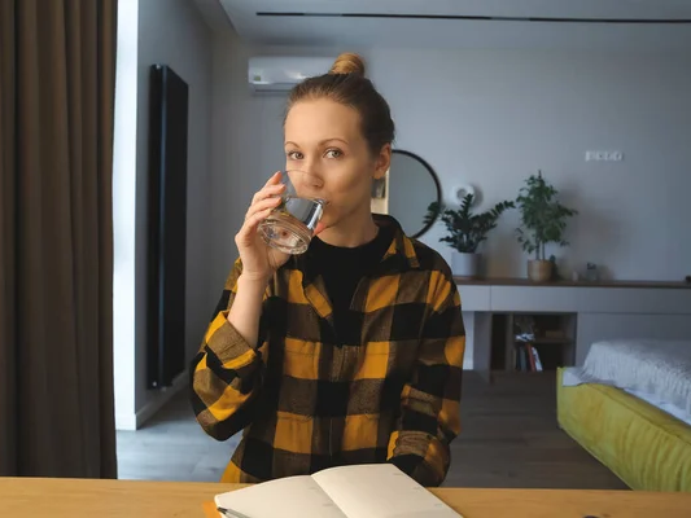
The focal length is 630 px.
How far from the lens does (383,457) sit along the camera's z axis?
1.01 metres

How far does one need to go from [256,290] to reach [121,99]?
7.98 feet

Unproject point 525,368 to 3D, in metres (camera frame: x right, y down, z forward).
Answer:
(1.23, 0.74, 4.29)

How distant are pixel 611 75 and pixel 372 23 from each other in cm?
190

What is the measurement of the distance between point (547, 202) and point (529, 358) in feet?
3.58

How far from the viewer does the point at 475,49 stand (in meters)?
4.66

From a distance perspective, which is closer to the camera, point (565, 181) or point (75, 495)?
point (75, 495)

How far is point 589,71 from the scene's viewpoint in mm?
4681

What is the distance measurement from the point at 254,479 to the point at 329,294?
32 cm

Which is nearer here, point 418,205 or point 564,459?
point 564,459

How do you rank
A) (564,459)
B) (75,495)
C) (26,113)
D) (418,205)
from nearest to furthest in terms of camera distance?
1. (75,495)
2. (26,113)
3. (564,459)
4. (418,205)

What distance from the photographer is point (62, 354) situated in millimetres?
1684

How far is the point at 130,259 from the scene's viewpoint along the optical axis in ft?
9.88

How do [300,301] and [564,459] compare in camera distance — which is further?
[564,459]

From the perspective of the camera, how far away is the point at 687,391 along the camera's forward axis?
220 centimetres

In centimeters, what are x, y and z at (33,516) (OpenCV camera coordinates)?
(-32, 26, 64)

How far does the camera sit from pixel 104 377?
1980 millimetres

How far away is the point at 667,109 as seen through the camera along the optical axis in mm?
4711

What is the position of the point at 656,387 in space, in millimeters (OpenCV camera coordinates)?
(1199, 497, 2430)

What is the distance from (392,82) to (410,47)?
0.92 ft

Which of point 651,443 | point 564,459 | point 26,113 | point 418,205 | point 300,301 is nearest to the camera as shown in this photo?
point 300,301

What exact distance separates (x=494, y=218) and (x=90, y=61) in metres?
3.25

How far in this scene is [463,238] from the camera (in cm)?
449
